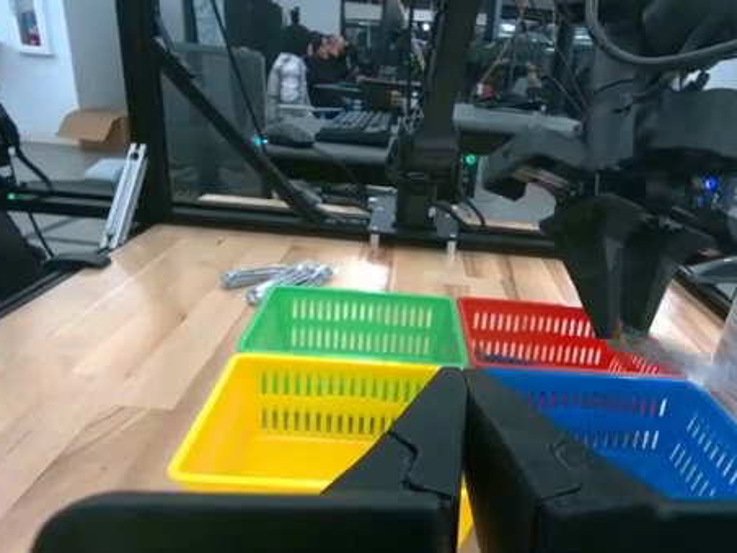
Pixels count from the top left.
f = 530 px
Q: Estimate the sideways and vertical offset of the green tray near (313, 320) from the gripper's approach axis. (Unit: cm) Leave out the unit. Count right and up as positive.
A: (-10.0, -11.8)
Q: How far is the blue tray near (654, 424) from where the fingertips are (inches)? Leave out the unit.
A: 11.7
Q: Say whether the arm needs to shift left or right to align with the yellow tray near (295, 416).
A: left
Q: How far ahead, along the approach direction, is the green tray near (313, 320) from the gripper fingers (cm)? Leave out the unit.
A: 31.2
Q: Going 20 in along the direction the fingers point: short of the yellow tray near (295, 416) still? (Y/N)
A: N
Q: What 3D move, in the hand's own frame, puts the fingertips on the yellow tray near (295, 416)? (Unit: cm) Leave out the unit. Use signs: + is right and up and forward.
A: (-9.1, -13.7, 19.7)
